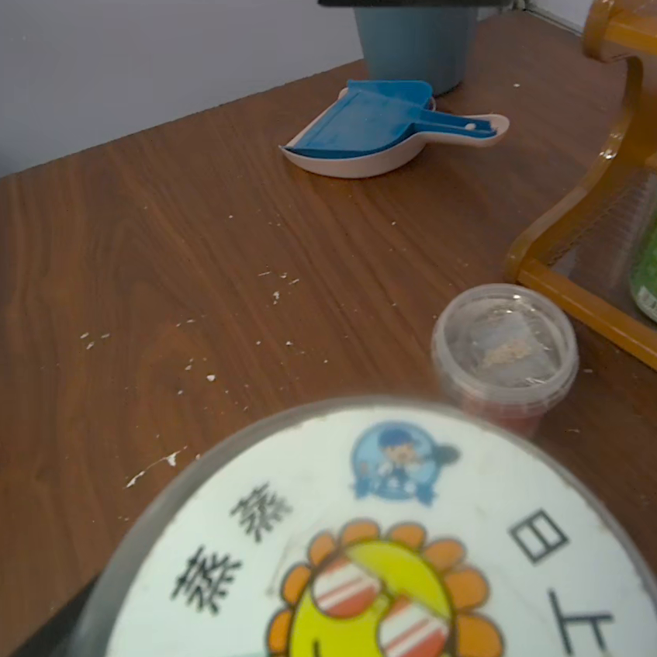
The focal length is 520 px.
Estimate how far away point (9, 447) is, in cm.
32.6
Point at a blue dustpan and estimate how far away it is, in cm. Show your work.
Location: (381, 122)
Endpoints: (305, 129), (506, 129)
Span in pixels = 506 − 305 = 201 px
Physical span ≈ 19.8 cm
Depth = focal length × physical span / span in pixels = 520 × 19.8 / 201 = 51.2 cm
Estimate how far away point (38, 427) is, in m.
0.34
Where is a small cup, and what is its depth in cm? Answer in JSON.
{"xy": [505, 351], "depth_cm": 27.3}
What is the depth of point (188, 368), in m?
0.36
